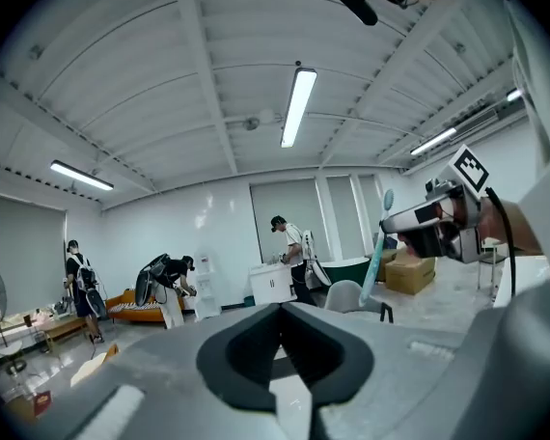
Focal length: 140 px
**Question:** Find the depth of the toothbrush seen at x=376, y=253.
**Answer:** Approximately 0.20 m.

**Question:** Find the depth of the surface at x=280, y=171.
**Answer:** Approximately 3.04 m.

**Question:** Find the depth of the surface at x=207, y=113.
**Answer:** Approximately 1.43 m.

**Question:** Find the depth of the surface at x=276, y=145.
**Answer:** Approximately 2.37 m.

